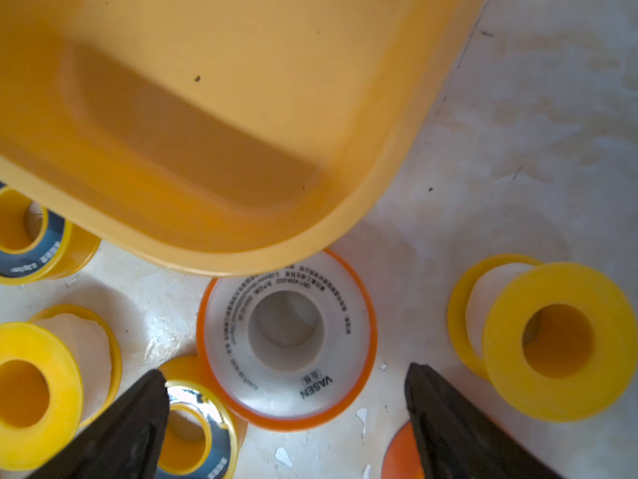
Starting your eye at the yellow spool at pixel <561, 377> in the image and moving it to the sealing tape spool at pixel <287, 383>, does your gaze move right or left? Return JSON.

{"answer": "left"}

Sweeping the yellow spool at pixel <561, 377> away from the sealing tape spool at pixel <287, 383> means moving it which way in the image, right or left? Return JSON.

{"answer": "right"}

